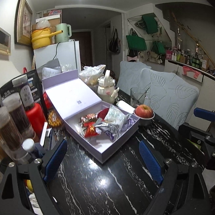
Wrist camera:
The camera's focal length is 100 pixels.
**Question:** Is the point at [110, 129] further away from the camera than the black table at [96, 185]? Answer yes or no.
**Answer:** yes

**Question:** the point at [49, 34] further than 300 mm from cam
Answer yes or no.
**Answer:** yes

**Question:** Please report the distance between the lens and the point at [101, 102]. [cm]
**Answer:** ~51.9 cm

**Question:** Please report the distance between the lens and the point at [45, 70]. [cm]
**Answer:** ~54.2 cm

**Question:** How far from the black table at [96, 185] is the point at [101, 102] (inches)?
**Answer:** ~15.1 in

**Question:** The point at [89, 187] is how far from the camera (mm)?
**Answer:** ~212 mm

